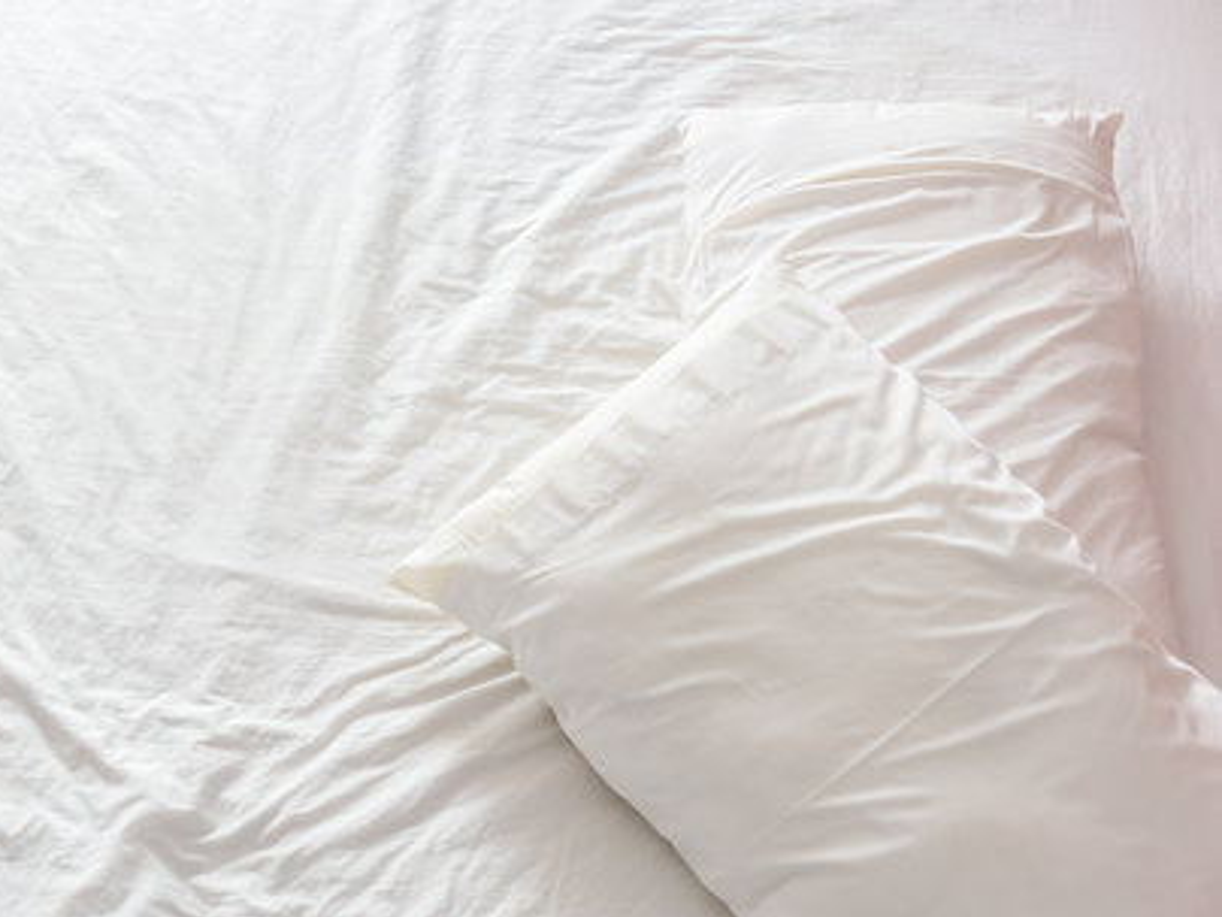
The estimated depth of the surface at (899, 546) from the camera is 6.8 feet.
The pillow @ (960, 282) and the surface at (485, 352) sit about 1.6 feet from each other.
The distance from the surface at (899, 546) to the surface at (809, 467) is 0.4 feet.
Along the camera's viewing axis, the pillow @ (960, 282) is 7.7 feet out.
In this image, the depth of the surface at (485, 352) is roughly 7.9 feet.
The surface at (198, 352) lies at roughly 7.9 feet from the camera.
